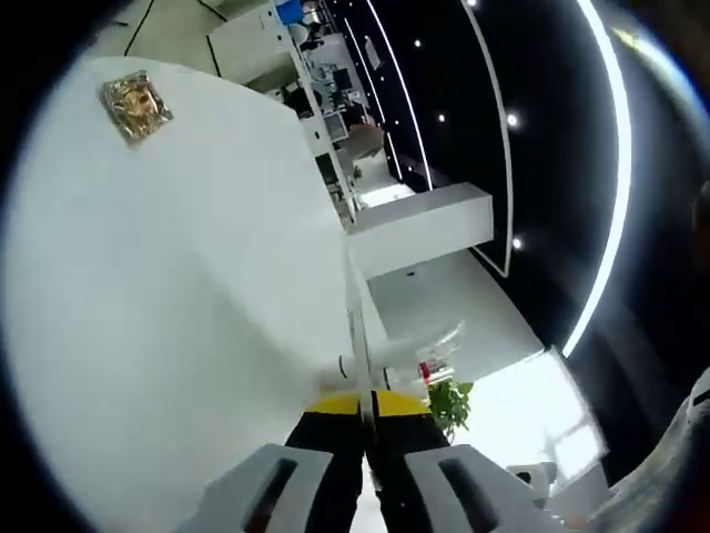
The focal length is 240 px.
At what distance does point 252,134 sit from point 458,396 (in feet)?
4.138

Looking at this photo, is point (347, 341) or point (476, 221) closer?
point (347, 341)

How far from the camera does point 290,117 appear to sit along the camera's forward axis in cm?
57.0

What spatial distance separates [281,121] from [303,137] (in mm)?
270

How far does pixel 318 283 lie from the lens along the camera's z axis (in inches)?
15.80

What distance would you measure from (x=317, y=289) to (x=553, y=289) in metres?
2.956

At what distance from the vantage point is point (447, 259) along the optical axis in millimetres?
3801

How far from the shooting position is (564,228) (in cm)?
174.3

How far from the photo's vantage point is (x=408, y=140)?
4.798 metres

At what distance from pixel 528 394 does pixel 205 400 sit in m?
2.884

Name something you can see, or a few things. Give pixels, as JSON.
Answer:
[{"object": "gold sachet", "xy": [134, 104]}]

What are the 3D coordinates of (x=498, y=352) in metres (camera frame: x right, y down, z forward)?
(1.601, 0.851, 2.407)

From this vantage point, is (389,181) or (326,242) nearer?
(326,242)

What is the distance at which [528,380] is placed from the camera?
2028 mm

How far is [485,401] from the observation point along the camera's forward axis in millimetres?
2066

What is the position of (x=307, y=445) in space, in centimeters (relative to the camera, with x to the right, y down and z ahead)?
(-1.9, 5.5, 6.3)

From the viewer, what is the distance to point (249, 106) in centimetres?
26.8

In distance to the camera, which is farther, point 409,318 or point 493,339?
point 409,318
